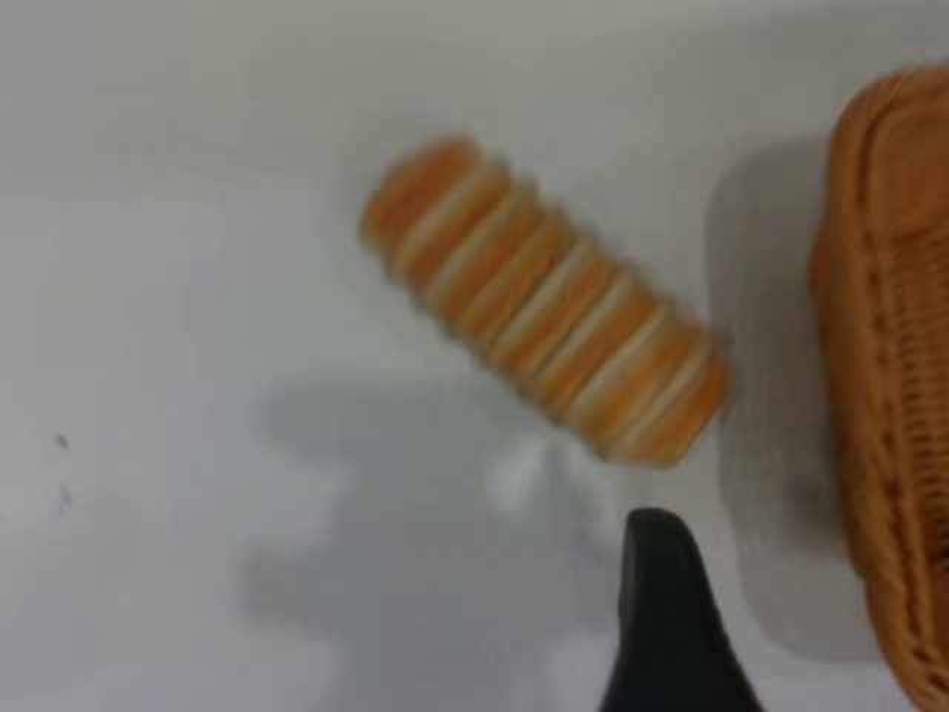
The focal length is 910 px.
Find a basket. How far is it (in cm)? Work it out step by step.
Position in the image: (881, 245)
Endpoints: (879, 82), (879, 638)
Size in pixels = 638 - 82 = 556 px
Real size ~ 16.3 cm
Depth = focal length * real size / size in pixels = 910 * 16.3 / 556 = 26.7 cm
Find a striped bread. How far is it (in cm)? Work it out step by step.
Position in the image: (561, 318)
Endpoints: (389, 175), (701, 431)
Size in pixels = sqrt((701 - 389)**2 + (431 - 175)**2) = 404 px
Real size ~ 13.1 cm
Depth = focal length * real size / size in pixels = 910 * 13.1 / 404 = 29.5 cm
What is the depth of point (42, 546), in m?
0.300
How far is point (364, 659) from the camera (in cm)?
30.3
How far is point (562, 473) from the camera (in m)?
0.322
